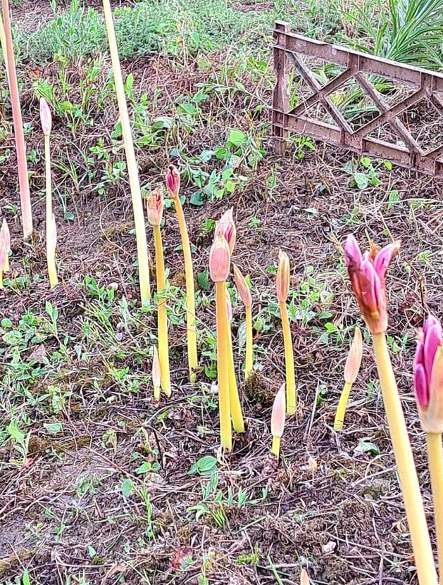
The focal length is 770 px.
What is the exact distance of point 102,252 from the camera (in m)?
3.05

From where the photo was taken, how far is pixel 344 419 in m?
2.11

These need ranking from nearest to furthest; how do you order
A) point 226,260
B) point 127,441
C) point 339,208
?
point 226,260 < point 127,441 < point 339,208

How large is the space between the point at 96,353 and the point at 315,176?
4.09 feet

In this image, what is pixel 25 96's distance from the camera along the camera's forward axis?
3.87 meters

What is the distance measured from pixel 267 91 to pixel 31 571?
2555 mm

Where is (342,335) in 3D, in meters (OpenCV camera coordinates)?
(0.37, 0.13, 2.39)

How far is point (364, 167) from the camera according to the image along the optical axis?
125 inches

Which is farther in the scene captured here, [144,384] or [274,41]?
[274,41]

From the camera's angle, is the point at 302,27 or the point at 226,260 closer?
the point at 226,260

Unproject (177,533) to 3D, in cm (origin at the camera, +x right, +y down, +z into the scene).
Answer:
(-11, 57, 182)

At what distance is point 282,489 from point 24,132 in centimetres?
249

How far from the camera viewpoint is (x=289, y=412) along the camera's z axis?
6.98 ft

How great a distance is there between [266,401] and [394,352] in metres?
0.40

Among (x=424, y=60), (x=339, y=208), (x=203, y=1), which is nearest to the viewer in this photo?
(x=339, y=208)

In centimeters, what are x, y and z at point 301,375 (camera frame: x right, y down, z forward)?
(24, 25, 229)

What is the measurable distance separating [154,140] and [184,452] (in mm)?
1792

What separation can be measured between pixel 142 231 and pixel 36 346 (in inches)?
21.2

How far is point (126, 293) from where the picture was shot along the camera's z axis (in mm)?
2774

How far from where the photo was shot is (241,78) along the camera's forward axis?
12.3 ft

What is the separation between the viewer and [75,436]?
219 centimetres

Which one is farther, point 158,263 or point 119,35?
point 119,35

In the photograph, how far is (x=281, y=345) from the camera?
95.9 inches
